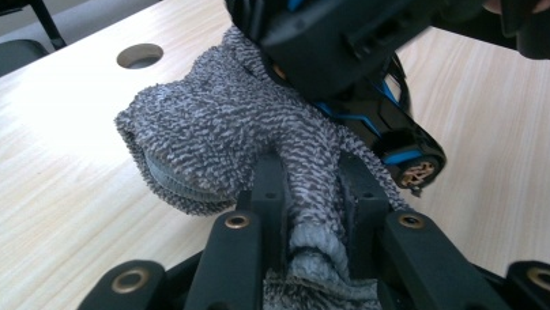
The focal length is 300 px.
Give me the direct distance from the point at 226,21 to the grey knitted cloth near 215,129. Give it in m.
0.333 m
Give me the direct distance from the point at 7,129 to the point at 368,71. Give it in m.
0.309 m
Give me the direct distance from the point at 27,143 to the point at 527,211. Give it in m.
0.392 m
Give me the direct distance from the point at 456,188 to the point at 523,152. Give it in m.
0.078 m
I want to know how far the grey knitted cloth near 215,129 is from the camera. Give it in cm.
8.8 cm
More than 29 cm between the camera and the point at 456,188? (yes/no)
No
